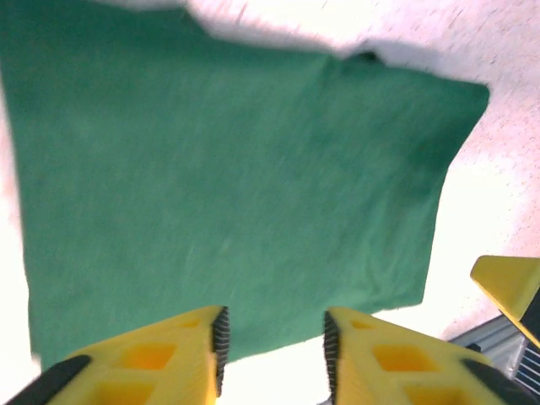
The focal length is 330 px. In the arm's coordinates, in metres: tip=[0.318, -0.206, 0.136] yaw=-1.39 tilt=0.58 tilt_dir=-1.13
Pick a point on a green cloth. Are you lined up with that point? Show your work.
Green cloth: pixel (199, 170)
Where the gripper would land: (165, 203)
Error right in the picture ≈ 0.022 m
Error up in the picture ≈ 0.016 m
Picture right, in the arm's axes = (cos(yaw), sin(yaw)) = (cos(-1.39), sin(-1.39)) = (0.180, -0.984)
Picture up, in the arm's axes = (-sin(yaw), cos(yaw)) = (0.984, 0.180)
Move = error right × picture right + error up × picture up = 0.022 × (0.180, -0.984) + 0.016 × (0.984, 0.180) = (0.020, -0.019) m
Goal = tip + move = (0.318, -0.206) + (0.020, -0.019) = (0.338, -0.225) m
Length of the move = √(0.020² + (-0.019)²) = 0.028 m
Lined up (within 0.02 m)? 0.028 ≥ 0.02, so no
